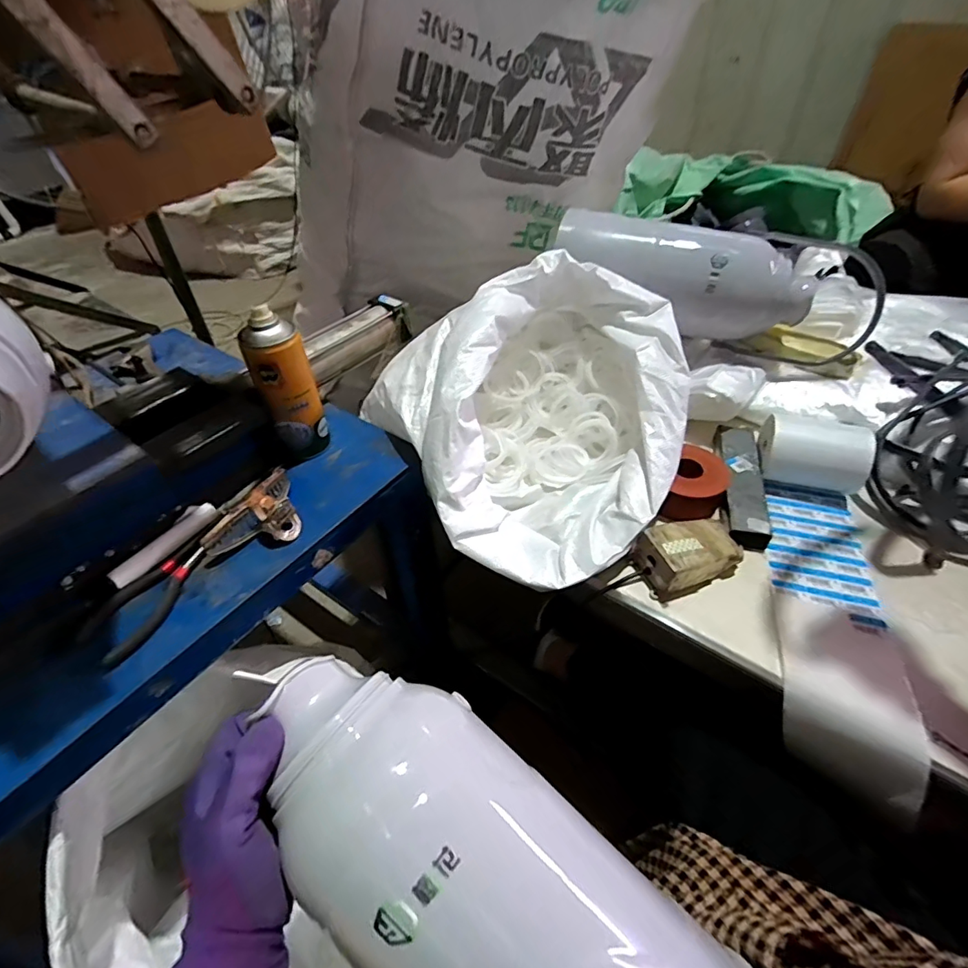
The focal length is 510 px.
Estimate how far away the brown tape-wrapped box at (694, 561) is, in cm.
57.7
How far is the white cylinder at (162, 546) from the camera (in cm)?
53.4
